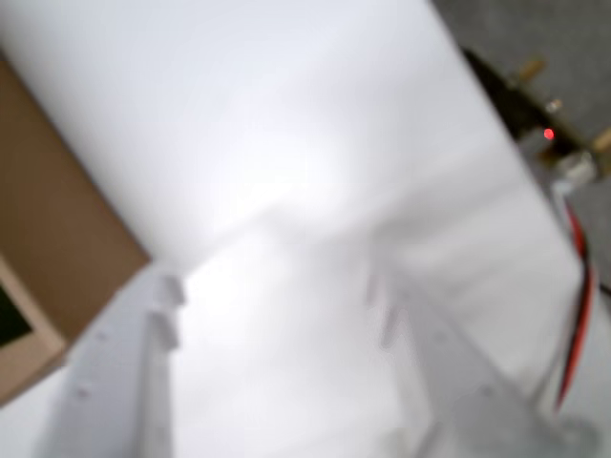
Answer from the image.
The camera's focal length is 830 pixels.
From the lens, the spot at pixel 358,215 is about two hundred seventy-five millimetres away.
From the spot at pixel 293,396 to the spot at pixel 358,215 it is seventy-seven millimetres.
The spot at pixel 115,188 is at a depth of two hundred ninety-four millimetres.
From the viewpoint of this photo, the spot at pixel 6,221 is two hundred thirty-six millimetres away.
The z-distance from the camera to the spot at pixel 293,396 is three hundred five millimetres.
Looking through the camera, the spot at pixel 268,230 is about two hundred eighty-four millimetres away.
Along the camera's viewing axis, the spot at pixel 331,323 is two hundred ninety-one millimetres out.
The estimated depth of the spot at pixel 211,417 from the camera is three hundred sixteen millimetres.
